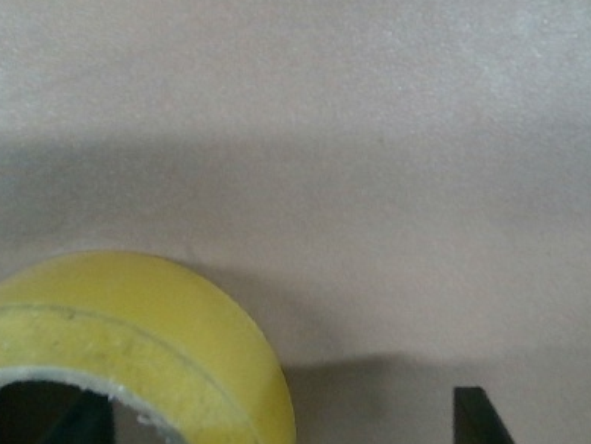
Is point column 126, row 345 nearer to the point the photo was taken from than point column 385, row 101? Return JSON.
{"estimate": true}

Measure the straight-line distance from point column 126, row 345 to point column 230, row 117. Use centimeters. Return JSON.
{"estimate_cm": 6.8}

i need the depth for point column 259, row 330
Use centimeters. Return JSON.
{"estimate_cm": 16.8}

